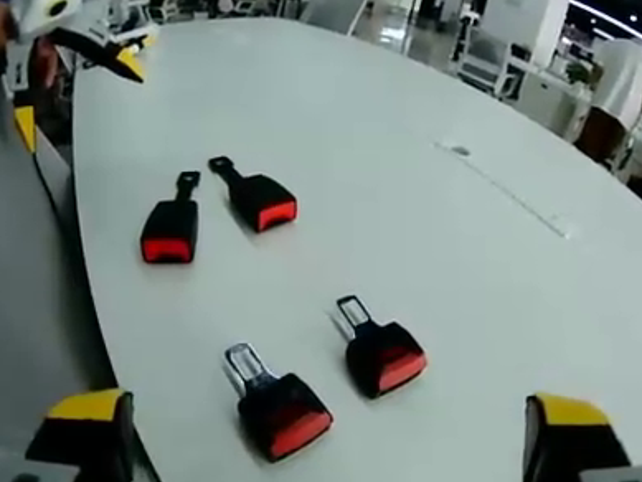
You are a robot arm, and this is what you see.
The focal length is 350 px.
How far into the scene is the spot at <520, 207>, counting from the camera? Round it. Reply in plain English. Answer: Around 50cm.
ok so the spot at <573, 104> and the spot at <47, 149>, which one is further away from the camera in this shot
Reply in plain English. Answer: It would be the spot at <573, 104>.
Need depth of the spot at <507, 75> from the camera. Round it. Reply in plain English. Answer: Somewhere near 241cm.
Guess how far the spot at <192, 184> is from the lens. Round it. Reply in plain English. Answer: Its depth is about 39cm.
Estimate the camera's range to the spot at <230, 165>. Round it. Reply in plain English. Answer: Around 43cm.
Estimate depth: the spot at <210, 14>. Round it. Reply in plain English. Answer: The depth is 408cm.
Tell me how far it is between the spot at <192, 184> and the spot at <47, 149>. Round it. Reply in plain English. Answer: They're about 22cm apart.
